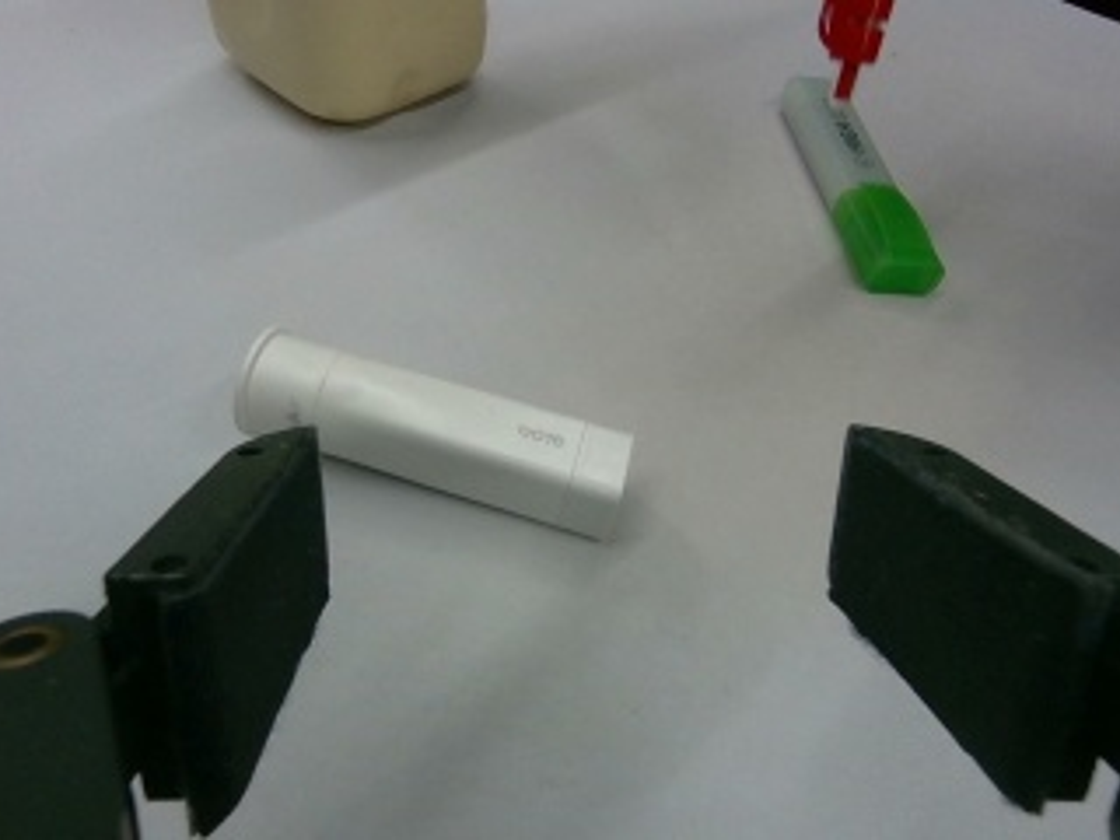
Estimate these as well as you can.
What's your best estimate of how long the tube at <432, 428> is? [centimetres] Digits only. 8.8
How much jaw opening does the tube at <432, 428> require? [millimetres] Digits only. 24
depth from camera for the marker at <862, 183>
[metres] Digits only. 0.262
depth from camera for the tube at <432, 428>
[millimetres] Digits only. 169
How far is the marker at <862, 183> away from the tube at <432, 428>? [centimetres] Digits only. 18.6
